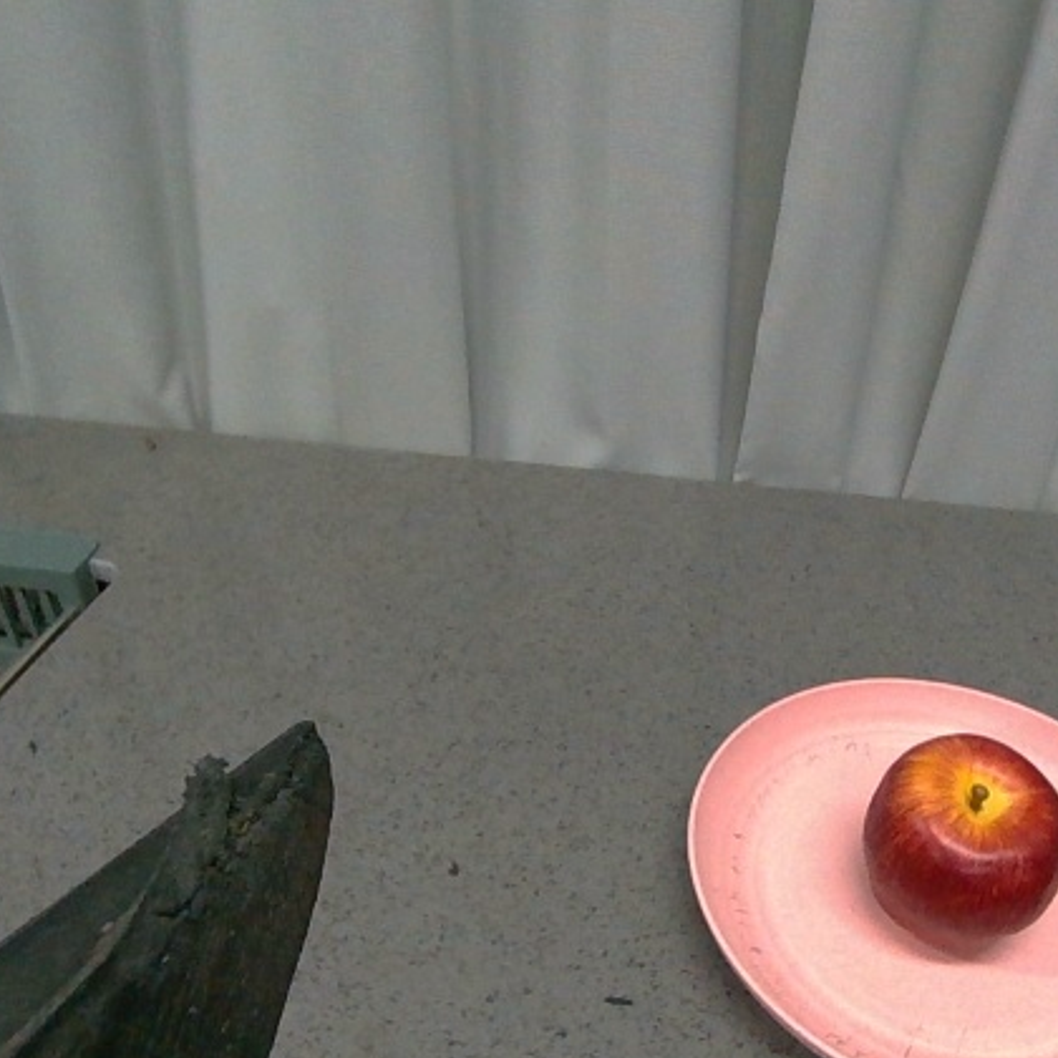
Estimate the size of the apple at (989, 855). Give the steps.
True size ≈ 7.5 cm
Endpoints: (873, 796), (1057, 889)
Apparent size = √((1057 - 873)² + (889 - 796)²) = 206 px
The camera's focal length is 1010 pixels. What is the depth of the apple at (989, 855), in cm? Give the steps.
Depth = focal length × true size / apparent size = 1010 × 7.5 / 206 = 36.8 cm
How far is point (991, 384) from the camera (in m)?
0.68
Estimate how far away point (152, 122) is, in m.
0.67
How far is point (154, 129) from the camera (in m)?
0.68
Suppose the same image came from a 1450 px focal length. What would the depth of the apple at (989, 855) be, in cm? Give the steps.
Depth = focal length × true size / apparent size = 1450 × 7.5 / 206 = 52.8 cm
